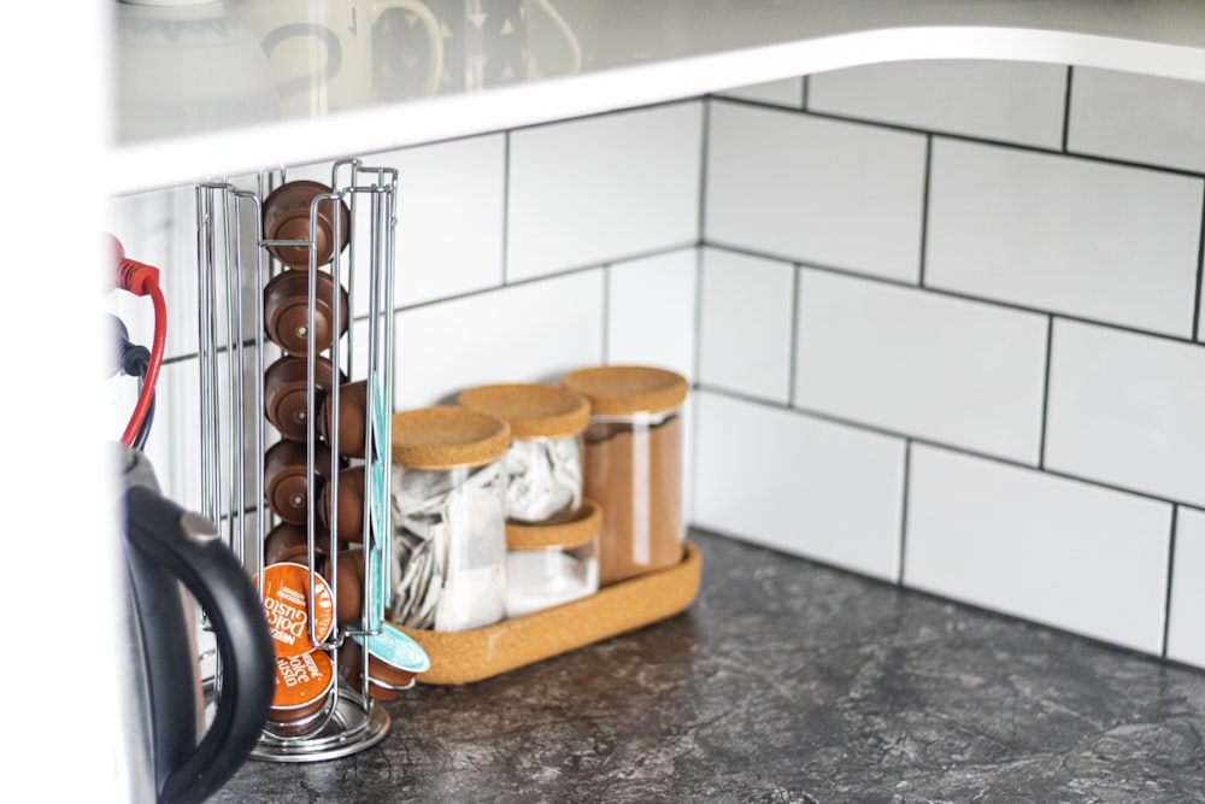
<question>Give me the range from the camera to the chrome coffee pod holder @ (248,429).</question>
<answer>157.8 cm</answer>
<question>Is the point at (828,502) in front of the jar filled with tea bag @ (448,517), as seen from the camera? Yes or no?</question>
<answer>No</answer>
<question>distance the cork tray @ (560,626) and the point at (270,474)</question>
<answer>24.8 cm</answer>
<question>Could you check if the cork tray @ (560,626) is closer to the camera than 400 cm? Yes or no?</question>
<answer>Yes</answer>
